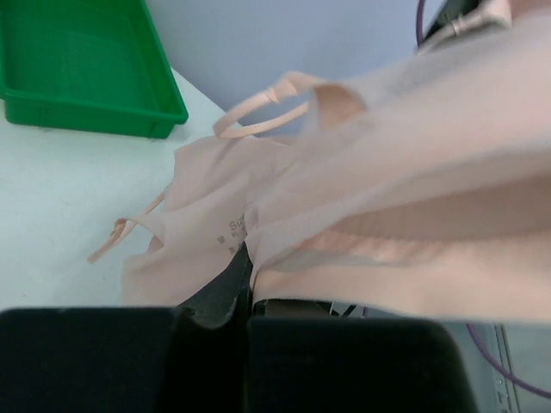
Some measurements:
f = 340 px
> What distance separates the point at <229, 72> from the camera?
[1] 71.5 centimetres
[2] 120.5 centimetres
[1]
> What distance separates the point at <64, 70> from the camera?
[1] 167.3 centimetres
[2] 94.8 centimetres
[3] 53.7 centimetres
[3]
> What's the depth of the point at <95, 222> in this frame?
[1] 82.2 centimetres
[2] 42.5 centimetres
[2]
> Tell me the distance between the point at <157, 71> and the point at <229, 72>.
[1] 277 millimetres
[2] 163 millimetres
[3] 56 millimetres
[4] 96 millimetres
[2]
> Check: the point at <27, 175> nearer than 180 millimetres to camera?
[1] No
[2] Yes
[1]
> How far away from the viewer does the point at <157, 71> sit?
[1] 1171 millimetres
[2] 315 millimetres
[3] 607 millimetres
[3]
